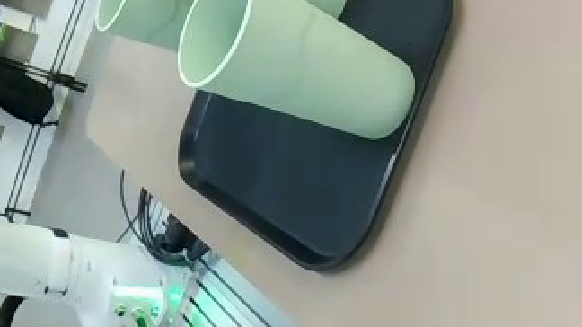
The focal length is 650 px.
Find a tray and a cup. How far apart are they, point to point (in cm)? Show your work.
Tray: at (308, 185), depth ≈ 54.7 cm
Cup: at (255, 44), depth ≈ 38.0 cm
Gap across the image ≈ 9.4 cm
Depth gap = 54.7 - 38.0 = 16.7 cm
Total distance = √(gap across the image² + depth gap²) = √(9.4² + 16.7²) = 19.2 cm
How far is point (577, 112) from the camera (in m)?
0.347
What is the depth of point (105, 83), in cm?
107.7
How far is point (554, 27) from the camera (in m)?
0.369
